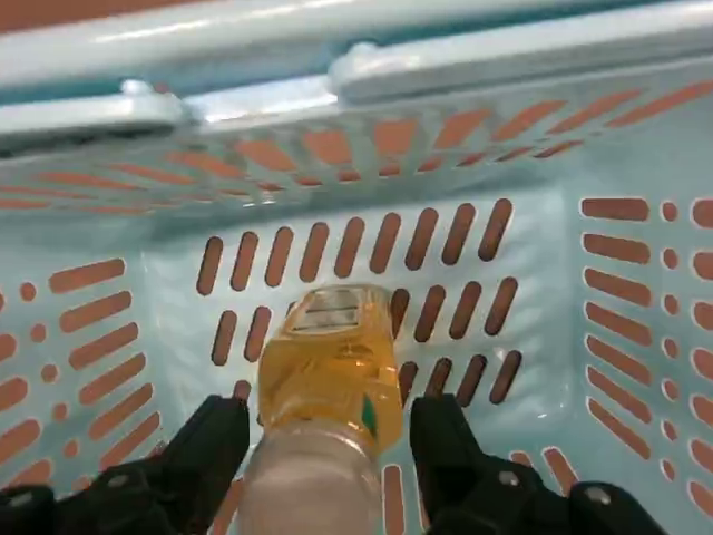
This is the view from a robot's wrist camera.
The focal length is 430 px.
(1) Estimate how far from the lens pixel 555,376 is. [centimeters]
Solution: I'd say 26.8 centimetres.
(2) Estimate how far from the lens pixel 132,65 is. [centimeters]
Solution: I'd say 7.9 centimetres.
(3) Estimate how far from the lens pixel 674,127 is. [centimeters]
Solution: I'd say 14.6 centimetres.
(4) Estimate how far from the lens pixel 8,204 is. [centimeters]
Solution: I'd say 15.4 centimetres.
